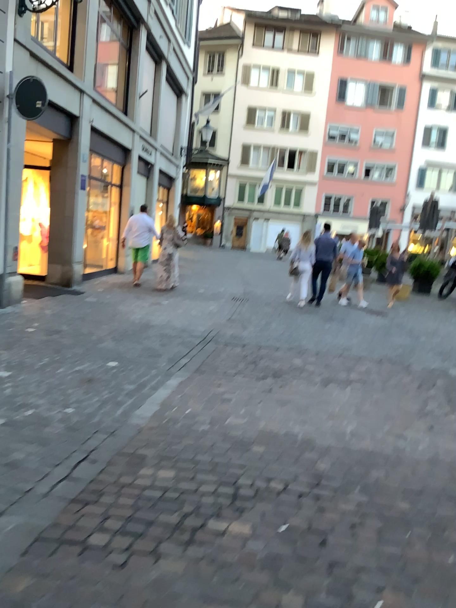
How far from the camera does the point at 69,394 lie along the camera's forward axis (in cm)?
390

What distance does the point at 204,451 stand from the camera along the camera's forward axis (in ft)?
10.2

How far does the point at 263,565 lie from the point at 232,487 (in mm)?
660

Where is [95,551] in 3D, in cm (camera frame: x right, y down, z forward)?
(-54, 104, 206)

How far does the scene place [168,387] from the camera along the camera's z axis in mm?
4379

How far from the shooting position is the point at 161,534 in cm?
221

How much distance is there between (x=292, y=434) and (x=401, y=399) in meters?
1.65

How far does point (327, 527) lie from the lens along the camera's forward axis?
7.77ft

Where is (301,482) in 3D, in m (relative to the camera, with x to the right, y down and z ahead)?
(0.42, 1.03, 2.81)

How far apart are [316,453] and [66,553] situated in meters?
1.71

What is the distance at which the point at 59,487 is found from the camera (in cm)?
257

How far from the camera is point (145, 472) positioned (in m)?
2.79

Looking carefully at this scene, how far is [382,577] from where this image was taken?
2.04 m

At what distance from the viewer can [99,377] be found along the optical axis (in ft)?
14.5

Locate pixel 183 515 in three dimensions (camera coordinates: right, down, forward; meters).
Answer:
(-0.21, 1.03, 2.38)

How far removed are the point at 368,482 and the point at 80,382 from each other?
245cm
